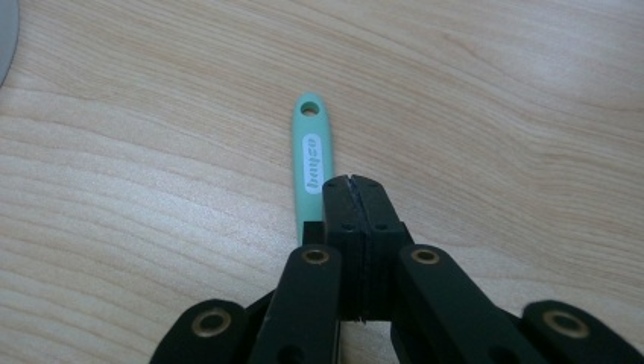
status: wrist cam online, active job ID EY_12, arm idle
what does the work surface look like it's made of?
Light wood or wood-grain laminate

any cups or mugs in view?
No, there's no cup or mug in view.

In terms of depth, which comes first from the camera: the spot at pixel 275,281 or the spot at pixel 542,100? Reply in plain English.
The spot at pixel 275,281, by the look of it.

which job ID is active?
The active job ID is EY_12.

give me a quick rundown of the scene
A black gripper with its jaws closed reaches in from the bottom over a light wood-grain surface. A mint-green handle with a hole at the end and a white label lies partly hidden behind the jaws. Part of a grey rounded object shows at the upper left edge.

